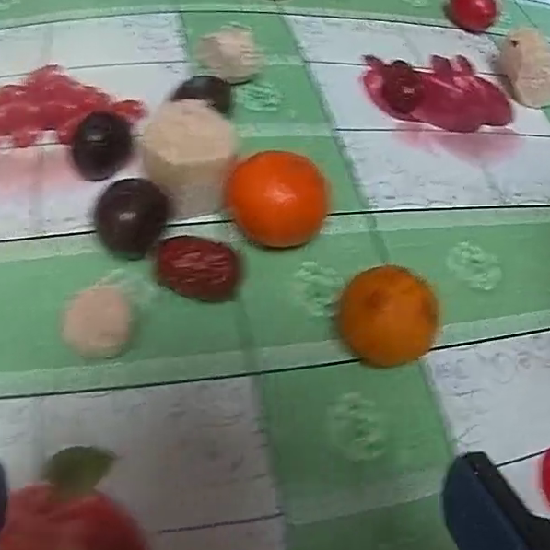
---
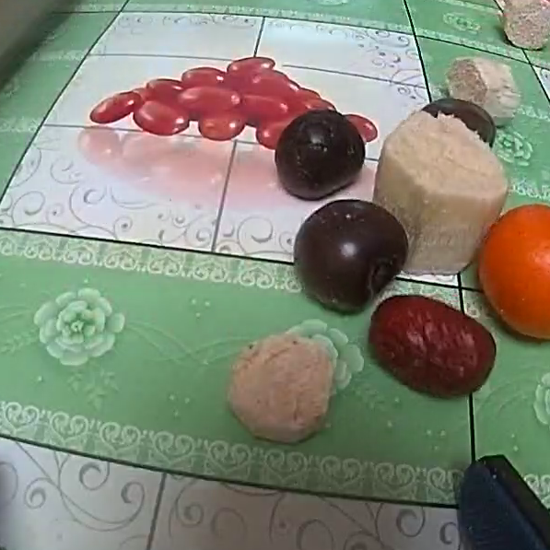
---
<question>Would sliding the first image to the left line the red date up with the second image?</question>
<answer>no</answer>
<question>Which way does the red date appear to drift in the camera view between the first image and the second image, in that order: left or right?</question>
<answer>right</answer>
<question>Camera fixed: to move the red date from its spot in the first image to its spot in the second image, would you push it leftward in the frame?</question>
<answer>no</answer>
